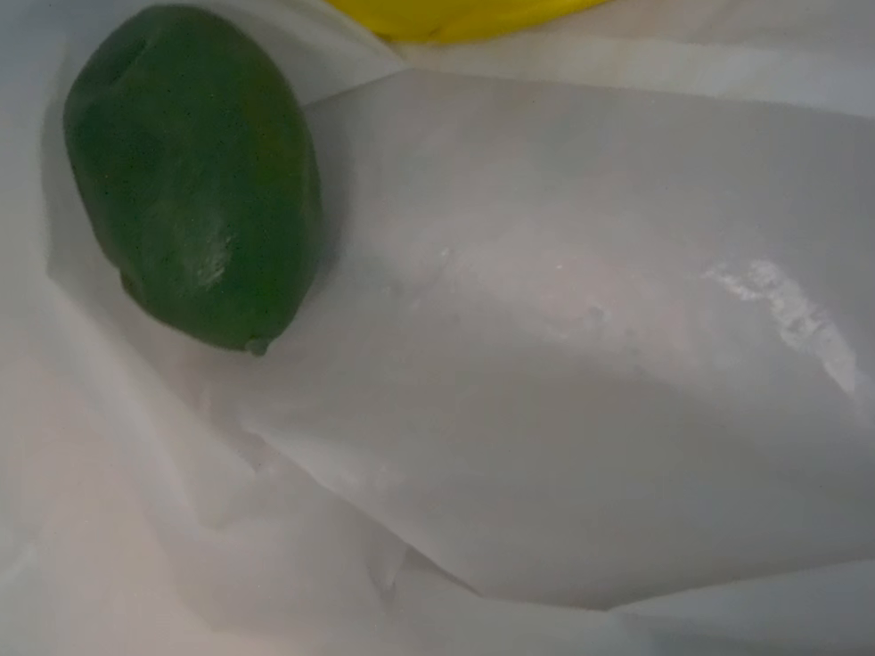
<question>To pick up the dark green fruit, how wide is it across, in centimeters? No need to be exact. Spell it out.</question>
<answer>Six centimetres.</answer>
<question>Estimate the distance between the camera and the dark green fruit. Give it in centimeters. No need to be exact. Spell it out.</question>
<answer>Fourteen centimetres.</answer>
